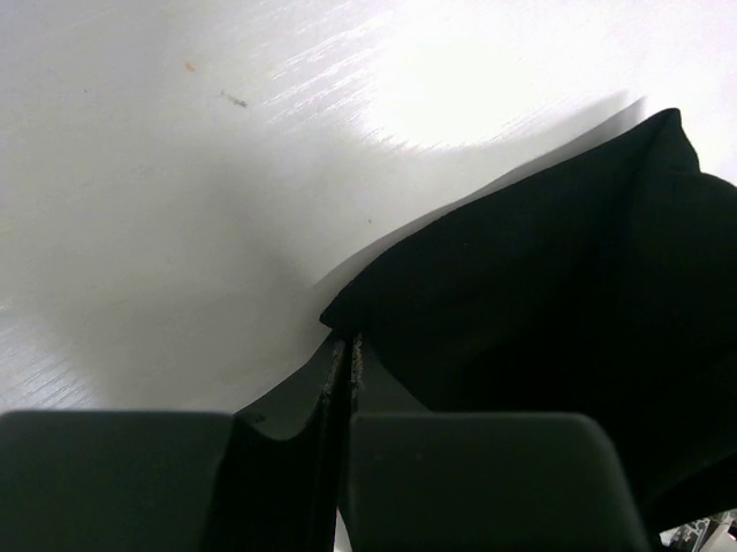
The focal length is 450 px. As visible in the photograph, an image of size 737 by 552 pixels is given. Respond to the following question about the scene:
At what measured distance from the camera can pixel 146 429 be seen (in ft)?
0.109

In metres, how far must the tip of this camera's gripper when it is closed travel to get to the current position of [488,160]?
0.075

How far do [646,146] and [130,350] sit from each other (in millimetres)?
206

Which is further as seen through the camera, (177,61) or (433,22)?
(433,22)

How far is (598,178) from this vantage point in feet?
0.602

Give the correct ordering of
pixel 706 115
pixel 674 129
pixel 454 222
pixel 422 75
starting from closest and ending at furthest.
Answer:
pixel 422 75 < pixel 454 222 < pixel 674 129 < pixel 706 115

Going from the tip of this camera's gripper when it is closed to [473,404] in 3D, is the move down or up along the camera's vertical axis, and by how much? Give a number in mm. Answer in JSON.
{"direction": "down", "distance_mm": 37}

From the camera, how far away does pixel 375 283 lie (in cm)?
14.6

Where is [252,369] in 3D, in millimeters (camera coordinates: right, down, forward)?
(-34, 27, 134)

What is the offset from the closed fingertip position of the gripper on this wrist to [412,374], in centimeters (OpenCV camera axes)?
(2.3, 1.9, 2.1)

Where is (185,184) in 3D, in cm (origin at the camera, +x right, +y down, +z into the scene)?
(-4.2, -2.2, 10.3)

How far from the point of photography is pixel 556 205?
0.178 metres

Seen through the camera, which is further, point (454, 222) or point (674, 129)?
point (674, 129)

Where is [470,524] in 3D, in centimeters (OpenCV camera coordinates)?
(0.7, 1.6, 2.9)

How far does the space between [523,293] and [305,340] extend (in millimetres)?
96

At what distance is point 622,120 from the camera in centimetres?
19.2

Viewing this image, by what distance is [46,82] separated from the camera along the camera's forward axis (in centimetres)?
8.2

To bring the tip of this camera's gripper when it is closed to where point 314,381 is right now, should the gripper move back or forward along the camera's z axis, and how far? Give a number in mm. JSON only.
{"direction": "back", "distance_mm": 53}

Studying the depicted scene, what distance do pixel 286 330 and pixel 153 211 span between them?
0.052 m

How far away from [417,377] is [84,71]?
5.39 inches

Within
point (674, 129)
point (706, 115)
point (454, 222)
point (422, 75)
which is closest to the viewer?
point (422, 75)

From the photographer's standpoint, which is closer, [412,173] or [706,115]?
[412,173]

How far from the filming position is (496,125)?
0.151 metres

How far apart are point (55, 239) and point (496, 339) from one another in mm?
154

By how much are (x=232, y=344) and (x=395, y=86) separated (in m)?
0.085

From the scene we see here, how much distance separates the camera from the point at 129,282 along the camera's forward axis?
0.344ft

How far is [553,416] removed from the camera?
0.114 ft
